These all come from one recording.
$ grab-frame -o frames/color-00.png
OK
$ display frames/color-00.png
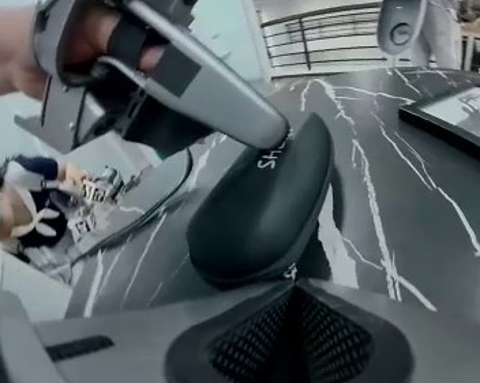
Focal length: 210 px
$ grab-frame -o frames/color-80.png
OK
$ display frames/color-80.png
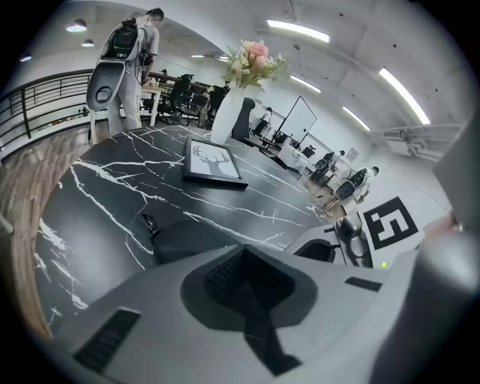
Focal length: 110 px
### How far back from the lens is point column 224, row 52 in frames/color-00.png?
Point column 224, row 52 in frames/color-00.png sits about 268.1 centimeters away.

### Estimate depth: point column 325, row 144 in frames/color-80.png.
Close to 412.9 centimeters.

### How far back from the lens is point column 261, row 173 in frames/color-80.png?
The camera is 40.0 centimeters from point column 261, row 173 in frames/color-80.png.

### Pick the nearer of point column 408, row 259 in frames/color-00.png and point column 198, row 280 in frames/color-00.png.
Point column 408, row 259 in frames/color-00.png, I think.

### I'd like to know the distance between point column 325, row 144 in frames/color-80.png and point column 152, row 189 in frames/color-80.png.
They're about 587.9 centimeters apart.

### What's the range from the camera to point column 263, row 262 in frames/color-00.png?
Roughly 9.8 centimeters.

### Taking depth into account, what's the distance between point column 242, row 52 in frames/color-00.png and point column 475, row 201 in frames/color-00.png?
It comes to 352.7 centimeters.

